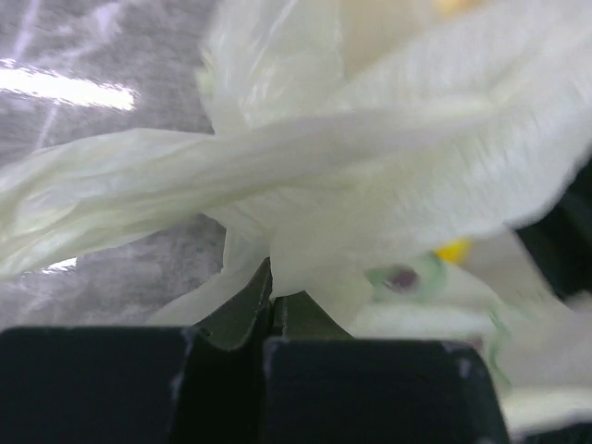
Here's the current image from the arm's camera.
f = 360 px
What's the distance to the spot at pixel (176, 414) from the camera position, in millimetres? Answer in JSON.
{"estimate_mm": 33}
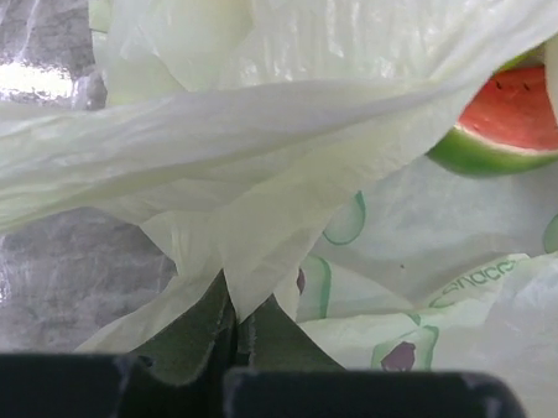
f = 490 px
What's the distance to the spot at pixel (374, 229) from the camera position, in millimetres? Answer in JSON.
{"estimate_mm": 280}
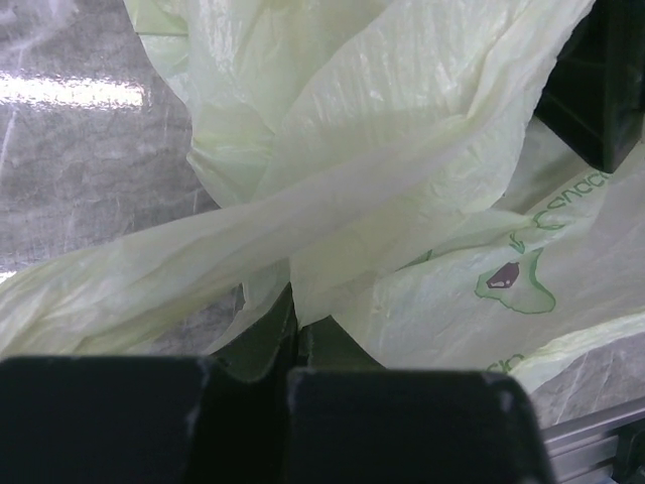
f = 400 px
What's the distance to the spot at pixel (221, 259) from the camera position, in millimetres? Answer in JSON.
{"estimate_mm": 161}
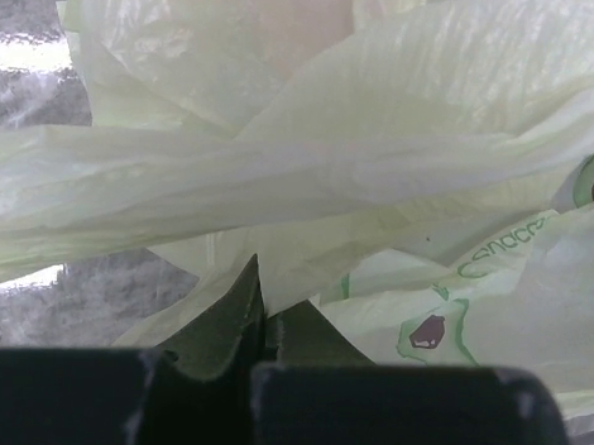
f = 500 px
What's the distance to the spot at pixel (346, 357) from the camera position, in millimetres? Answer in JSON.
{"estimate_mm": 79}
